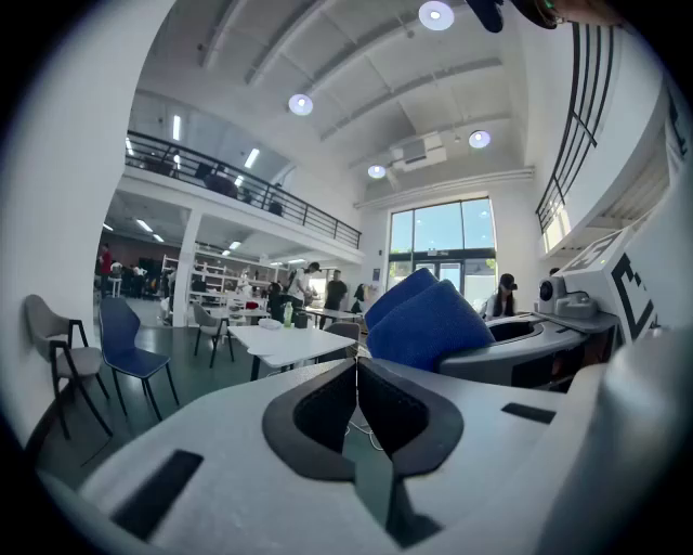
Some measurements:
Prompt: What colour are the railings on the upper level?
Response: Black

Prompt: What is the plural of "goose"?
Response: Geese

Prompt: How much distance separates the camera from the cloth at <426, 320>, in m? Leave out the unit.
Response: 0.11

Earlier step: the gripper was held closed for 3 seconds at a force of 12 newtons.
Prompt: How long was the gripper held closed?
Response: 3 seconds

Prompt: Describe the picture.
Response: A wide-angle view past a gripper shows a bright, high-ceilinged room with tables, chairs, people and a balcony.

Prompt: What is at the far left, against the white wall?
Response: A chair

